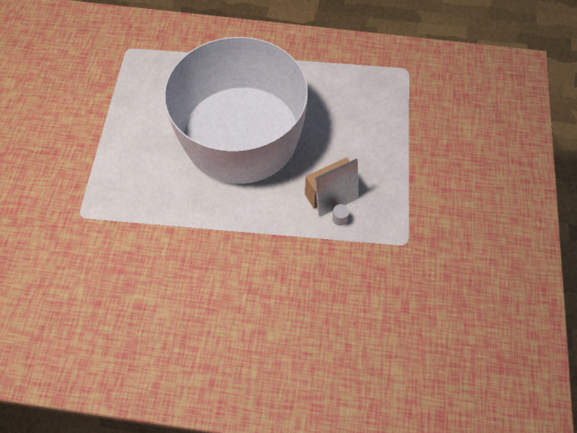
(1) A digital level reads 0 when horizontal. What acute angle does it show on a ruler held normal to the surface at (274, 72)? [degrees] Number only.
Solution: 7
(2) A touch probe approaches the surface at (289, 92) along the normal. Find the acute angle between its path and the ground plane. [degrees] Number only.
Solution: 9
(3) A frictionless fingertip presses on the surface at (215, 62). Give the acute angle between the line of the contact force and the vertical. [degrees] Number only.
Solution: 84
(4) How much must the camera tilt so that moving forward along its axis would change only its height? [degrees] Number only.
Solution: 27
